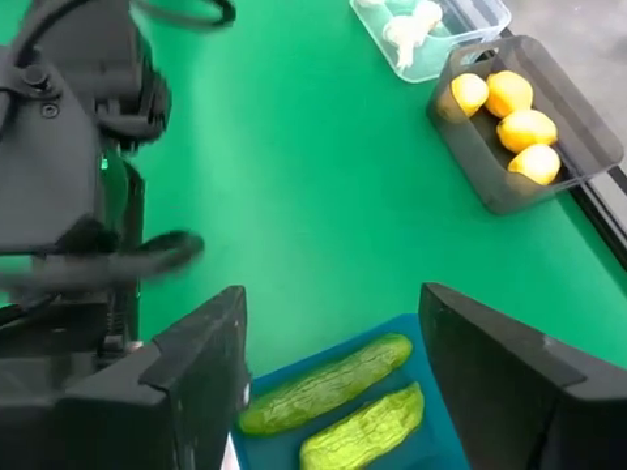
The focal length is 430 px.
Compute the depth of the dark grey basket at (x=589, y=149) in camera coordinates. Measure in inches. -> 19.5 inches
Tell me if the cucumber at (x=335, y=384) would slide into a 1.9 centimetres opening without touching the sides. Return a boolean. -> False
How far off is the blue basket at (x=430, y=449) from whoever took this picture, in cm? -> 38.1 centimetres
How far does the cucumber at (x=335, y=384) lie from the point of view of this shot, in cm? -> 36.3 centimetres
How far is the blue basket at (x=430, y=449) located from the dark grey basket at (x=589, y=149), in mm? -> 389 millimetres
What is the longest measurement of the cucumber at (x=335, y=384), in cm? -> 16.6 centimetres
